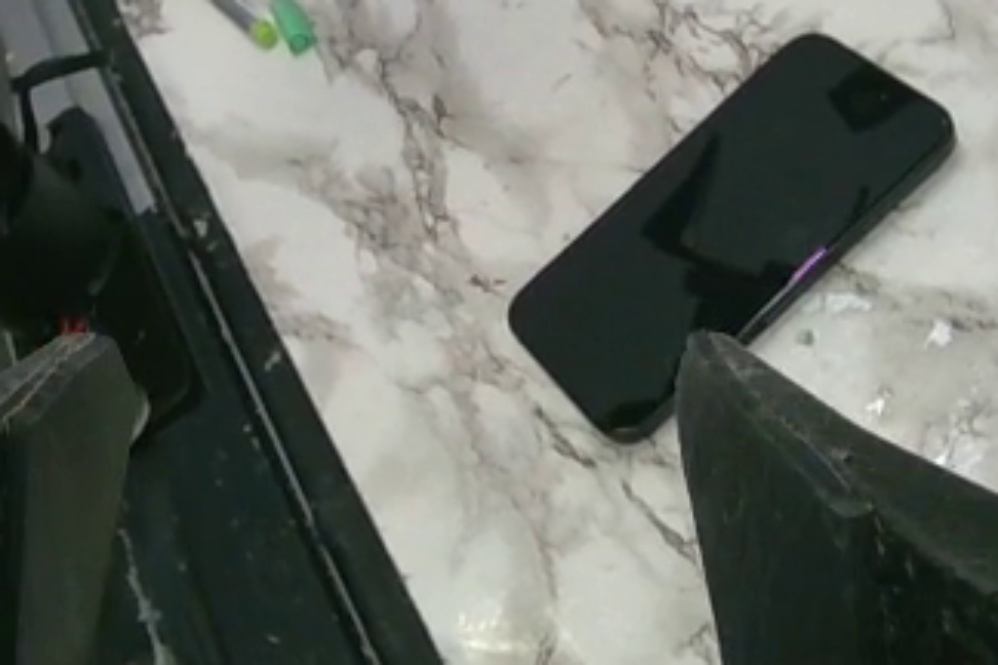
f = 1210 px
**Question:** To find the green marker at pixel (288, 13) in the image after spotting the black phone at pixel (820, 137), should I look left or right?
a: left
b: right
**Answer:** a

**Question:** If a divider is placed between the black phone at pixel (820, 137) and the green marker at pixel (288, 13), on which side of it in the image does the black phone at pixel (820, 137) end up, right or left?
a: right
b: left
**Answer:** a

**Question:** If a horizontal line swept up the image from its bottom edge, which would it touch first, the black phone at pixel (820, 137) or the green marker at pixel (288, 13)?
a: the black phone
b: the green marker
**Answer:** a

